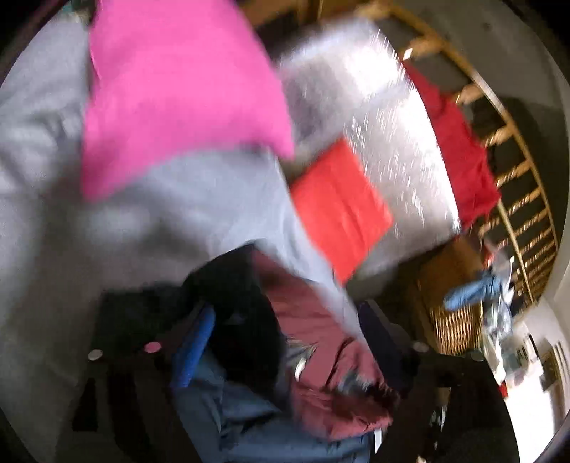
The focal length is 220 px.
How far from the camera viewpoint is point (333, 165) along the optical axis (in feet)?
2.190

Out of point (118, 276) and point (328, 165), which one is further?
point (328, 165)

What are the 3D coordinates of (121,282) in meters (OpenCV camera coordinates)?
(-0.141, 0.033, 0.149)

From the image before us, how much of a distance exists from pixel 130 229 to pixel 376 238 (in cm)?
79.1

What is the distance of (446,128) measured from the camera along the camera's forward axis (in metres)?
0.586

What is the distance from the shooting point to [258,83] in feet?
0.696

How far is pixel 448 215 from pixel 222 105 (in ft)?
3.214

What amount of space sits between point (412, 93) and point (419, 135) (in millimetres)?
165

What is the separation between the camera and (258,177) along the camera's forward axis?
1.174ft

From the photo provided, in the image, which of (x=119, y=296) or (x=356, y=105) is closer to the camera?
(x=119, y=296)

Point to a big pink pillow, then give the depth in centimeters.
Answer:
(177, 95), 13.5 centimeters

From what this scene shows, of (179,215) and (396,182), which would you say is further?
(396,182)

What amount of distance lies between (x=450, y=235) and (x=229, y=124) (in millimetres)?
1007

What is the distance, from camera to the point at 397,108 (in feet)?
1.930

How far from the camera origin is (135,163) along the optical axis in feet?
0.466

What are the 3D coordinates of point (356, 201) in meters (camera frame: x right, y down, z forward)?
(0.245, -0.148, 0.714)

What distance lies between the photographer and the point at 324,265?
61.1 centimetres

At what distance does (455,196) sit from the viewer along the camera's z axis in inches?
28.90
